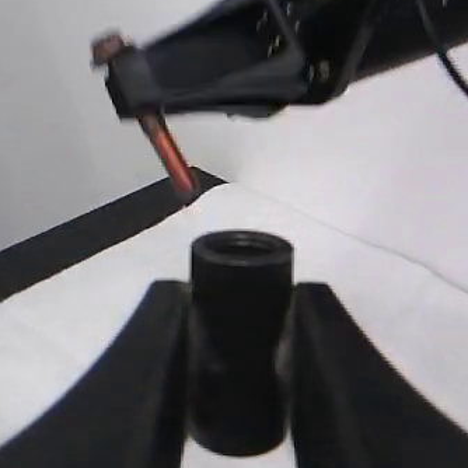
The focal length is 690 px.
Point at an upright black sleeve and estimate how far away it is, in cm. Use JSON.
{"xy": [243, 373], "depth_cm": 10.5}
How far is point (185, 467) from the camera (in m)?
0.511
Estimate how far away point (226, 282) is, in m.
0.104
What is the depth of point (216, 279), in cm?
10.5
